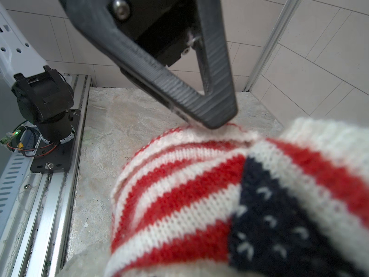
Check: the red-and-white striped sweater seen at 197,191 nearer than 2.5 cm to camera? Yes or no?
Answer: no
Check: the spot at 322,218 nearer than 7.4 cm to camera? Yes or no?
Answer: yes
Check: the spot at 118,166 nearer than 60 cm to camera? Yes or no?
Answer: yes
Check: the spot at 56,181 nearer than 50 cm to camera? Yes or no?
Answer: yes
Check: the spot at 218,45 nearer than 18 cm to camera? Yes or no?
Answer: yes
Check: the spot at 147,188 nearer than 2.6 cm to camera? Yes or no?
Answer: no
